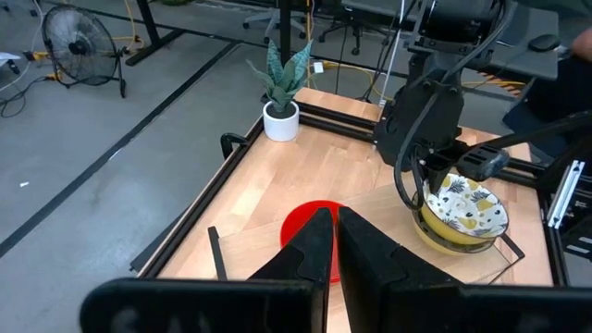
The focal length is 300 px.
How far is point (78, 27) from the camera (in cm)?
230.8
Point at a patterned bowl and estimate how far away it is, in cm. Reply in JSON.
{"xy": [463, 211], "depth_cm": 46.0}
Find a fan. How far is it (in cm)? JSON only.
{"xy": [85, 55], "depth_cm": 237.8}
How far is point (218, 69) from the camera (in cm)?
267.9
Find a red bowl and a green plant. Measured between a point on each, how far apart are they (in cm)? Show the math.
Red bowl: pixel (299, 216), depth ~ 44.7 cm
Green plant: pixel (284, 79), depth ~ 74.6 cm
Gap in the image plane ~ 29.9 cm
Depth gap = 74.6 - 44.7 = 29.9 cm
Straight-line distance = sqrt(gap in the image plane**2 + depth gap**2) = sqrt(29.9**2 + 29.9**2) = 42.3 cm
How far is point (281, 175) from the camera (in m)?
0.753
